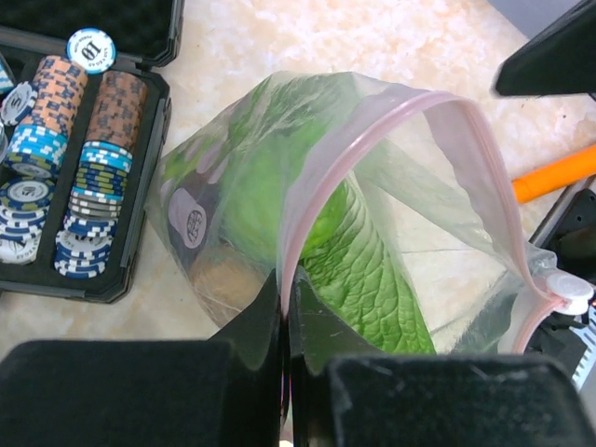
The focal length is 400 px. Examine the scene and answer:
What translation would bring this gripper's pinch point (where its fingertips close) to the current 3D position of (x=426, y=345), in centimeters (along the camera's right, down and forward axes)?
(6.7, 4.2, 5.2)

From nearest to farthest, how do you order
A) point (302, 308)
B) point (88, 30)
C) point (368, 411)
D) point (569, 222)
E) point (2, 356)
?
point (368, 411) < point (302, 308) < point (2, 356) < point (88, 30) < point (569, 222)

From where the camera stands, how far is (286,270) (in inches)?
4.43

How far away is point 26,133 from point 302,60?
301 millimetres

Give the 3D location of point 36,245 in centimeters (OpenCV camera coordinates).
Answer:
(-20.5, 1.7, 30.8)

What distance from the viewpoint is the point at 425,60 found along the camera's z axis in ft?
1.715

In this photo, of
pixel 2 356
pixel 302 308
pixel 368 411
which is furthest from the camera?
pixel 2 356

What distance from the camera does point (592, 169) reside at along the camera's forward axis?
50.0 cm

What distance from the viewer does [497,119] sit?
1.722ft

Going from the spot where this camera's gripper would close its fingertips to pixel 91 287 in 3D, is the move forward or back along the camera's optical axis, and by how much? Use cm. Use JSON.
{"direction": "forward", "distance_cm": 15.3}

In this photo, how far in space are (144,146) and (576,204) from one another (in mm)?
501

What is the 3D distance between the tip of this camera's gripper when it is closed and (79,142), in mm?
267

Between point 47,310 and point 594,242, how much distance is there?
0.528 m

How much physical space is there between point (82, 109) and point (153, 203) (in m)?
0.099

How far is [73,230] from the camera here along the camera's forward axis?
0.301m

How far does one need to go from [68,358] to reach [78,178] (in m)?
0.321

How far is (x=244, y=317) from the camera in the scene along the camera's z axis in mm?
96

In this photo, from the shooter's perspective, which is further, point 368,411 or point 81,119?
point 81,119

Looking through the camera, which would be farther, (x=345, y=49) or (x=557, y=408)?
(x=345, y=49)

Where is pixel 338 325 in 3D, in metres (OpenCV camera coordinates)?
(0.009, 0.023, 0.091)

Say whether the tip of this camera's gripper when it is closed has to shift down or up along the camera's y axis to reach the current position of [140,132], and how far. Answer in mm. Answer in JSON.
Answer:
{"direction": "up", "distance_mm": 99}

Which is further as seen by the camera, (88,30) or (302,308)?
(88,30)

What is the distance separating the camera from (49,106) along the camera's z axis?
0.316m

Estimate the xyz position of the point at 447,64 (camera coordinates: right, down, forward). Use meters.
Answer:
(0.196, -0.209, 0.531)

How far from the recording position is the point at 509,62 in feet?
0.436

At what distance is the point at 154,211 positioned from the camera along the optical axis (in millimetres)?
357

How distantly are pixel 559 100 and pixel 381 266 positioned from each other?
1.688 feet
